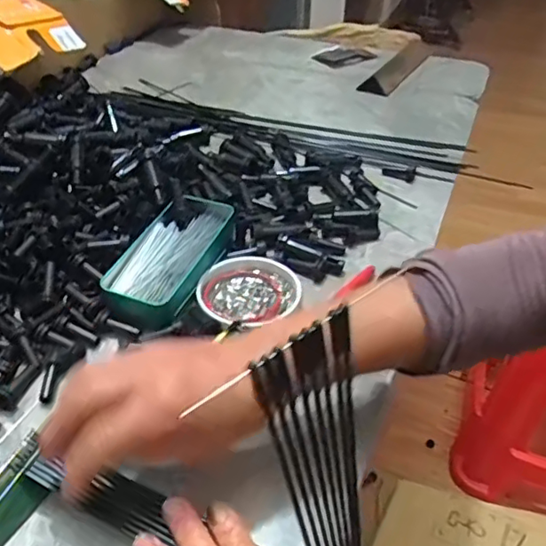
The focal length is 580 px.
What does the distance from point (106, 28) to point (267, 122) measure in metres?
0.410

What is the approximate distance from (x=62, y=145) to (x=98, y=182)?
0.063m

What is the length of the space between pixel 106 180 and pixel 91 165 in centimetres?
3.1

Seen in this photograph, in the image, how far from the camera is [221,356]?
34.8 cm

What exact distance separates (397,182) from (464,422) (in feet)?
2.627

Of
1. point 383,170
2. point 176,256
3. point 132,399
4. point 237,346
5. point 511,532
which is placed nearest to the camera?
point 132,399

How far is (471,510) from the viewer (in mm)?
1245

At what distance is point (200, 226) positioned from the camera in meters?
0.574

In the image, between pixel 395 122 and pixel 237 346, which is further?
pixel 395 122

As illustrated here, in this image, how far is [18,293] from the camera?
19.88 inches

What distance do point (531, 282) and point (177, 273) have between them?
0.283 metres

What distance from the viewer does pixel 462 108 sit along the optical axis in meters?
0.871

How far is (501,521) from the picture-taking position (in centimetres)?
123.3

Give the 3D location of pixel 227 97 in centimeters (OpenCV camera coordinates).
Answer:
(-7.0, -27.1, 90.8)

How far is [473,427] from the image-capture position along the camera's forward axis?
1.311 meters

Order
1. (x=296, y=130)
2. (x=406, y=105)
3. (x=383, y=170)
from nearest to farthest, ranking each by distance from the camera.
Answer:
(x=383, y=170)
(x=296, y=130)
(x=406, y=105)

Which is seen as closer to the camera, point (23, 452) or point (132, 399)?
point (132, 399)

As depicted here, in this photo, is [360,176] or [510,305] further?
[360,176]

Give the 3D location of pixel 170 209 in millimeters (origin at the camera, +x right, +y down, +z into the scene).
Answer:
(-104, -64, 590)

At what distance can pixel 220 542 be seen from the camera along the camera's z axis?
332 millimetres

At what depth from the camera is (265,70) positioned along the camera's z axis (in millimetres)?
977

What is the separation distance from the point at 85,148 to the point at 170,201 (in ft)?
0.420

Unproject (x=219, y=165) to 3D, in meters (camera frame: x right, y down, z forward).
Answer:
(-0.063, -0.127, 0.694)
